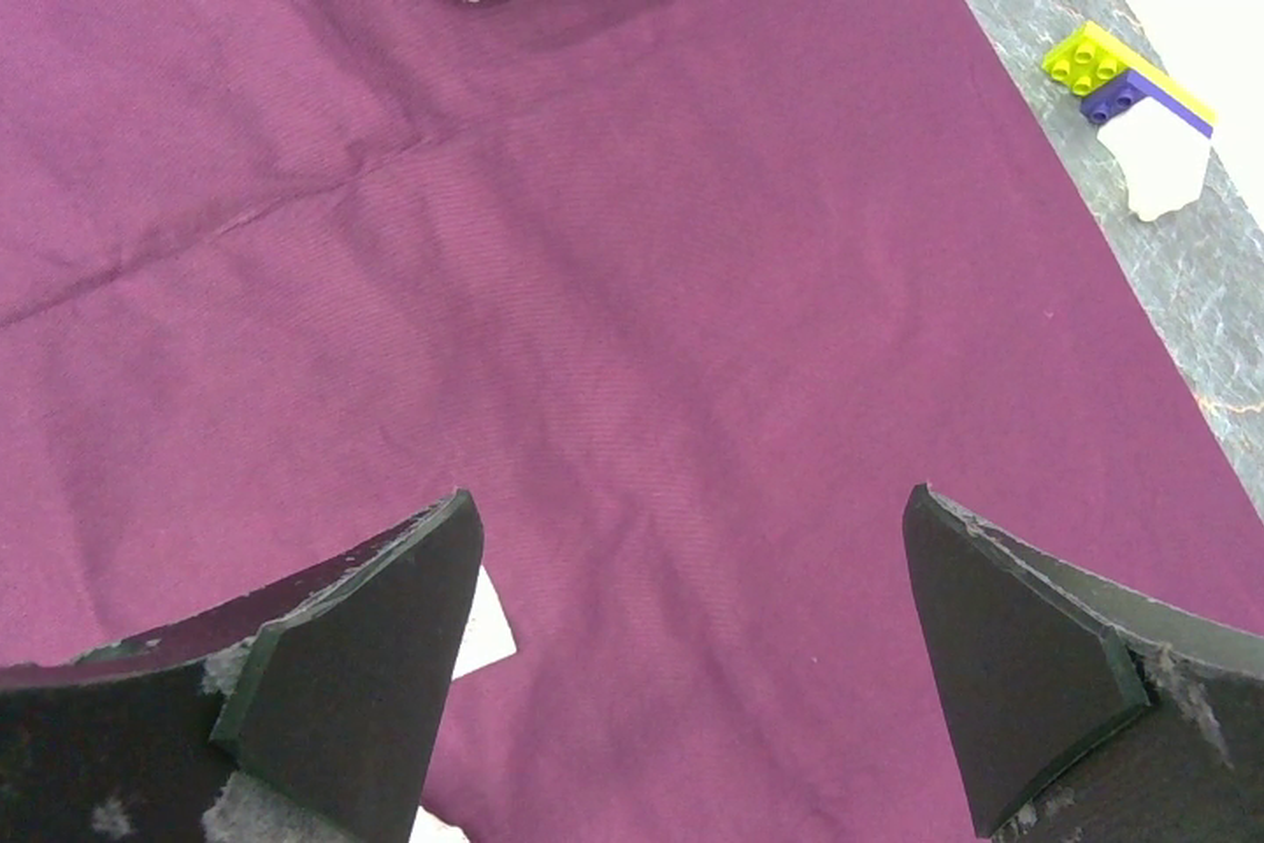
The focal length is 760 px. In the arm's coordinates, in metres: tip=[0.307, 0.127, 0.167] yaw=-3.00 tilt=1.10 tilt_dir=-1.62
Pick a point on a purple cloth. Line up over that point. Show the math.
Purple cloth: pixel (648, 264)
Spot straight below the gripper: (554, 533)
Error right in the image ≈ 0.035 m
Error up in the image ≈ 0.113 m
Image right, in the arm's axes = (cos(yaw), sin(yaw)) = (cos(-3.00), sin(-3.00)) = (-0.990, -0.141)
Image up, in the arm's axes = (-sin(yaw), cos(yaw)) = (0.141, -0.990)
Move = error right · image right + error up · image up = 0.035 · (-0.990, -0.141) + 0.113 · (0.141, -0.990) = (-0.019, -0.117) m
Target = tip + move = (0.307, 0.127) + (-0.019, -0.117) = (0.288, 0.010) m
Distance to move = √((-0.019)² + (-0.117)²) = 0.119 m
Lined up to begin with (within 0.02 m)? 0.119 ≥ 0.02, so no
